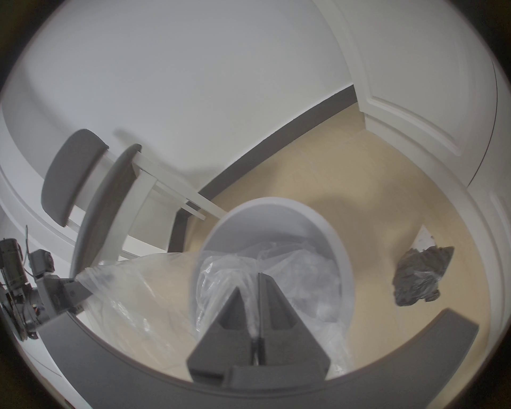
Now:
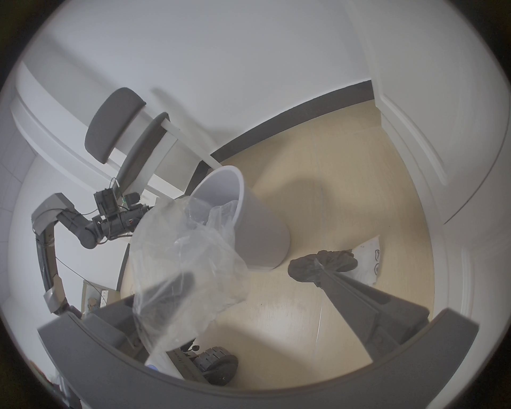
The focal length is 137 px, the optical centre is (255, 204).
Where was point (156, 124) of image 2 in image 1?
[125, 161]
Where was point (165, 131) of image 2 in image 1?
[138, 172]
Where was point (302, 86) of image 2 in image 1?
[281, 108]
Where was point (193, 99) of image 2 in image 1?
[163, 138]
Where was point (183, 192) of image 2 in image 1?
[165, 251]
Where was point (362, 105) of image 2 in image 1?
[339, 115]
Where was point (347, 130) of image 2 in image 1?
[336, 141]
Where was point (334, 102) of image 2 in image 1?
[312, 118]
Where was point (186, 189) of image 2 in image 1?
[168, 247]
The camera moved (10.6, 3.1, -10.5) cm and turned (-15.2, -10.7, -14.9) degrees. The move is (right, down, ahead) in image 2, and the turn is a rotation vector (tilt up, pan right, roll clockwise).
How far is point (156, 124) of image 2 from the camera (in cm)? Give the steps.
Same point in image 1: (125, 161)
Lens distortion: too large to triangulate
Depth by eye ≈ 29.8 cm
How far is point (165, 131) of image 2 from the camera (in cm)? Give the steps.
Same point in image 1: (138, 172)
Lens distortion: too large to triangulate
Depth by eye ≈ 34.3 cm
